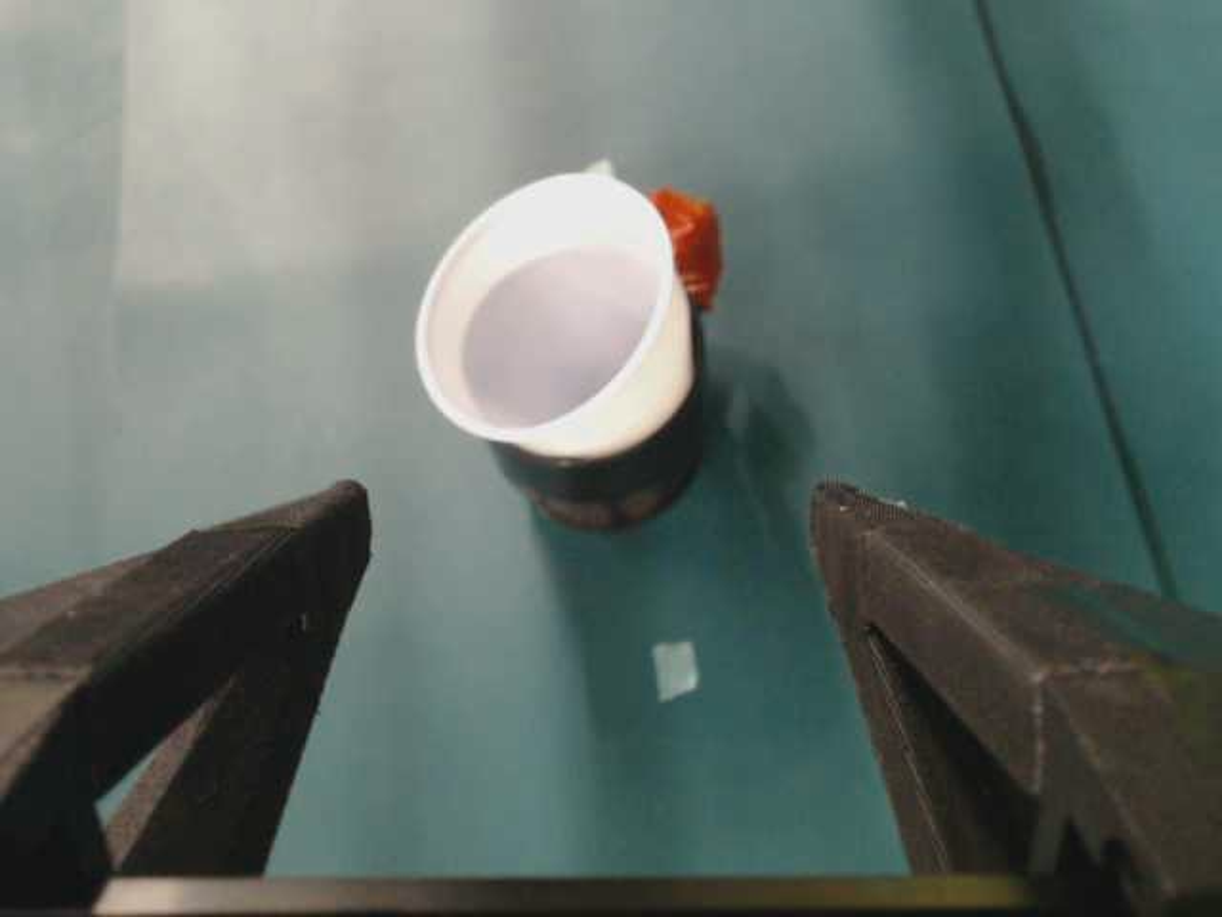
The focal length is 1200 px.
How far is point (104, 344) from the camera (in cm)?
44.1
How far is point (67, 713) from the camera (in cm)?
6.3
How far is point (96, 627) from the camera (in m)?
0.072
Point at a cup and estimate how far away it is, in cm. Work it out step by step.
Pixel: (558, 329)
Opposite edges: (509, 196), (616, 525)
Apparent size = sqrt((616 - 509)^2 + (525 - 196)^2) = 346 px
Real size: about 10.6 cm
Depth = focal length * real size / apparent size = 1200 * 10.6 / 346 = 36.8 cm
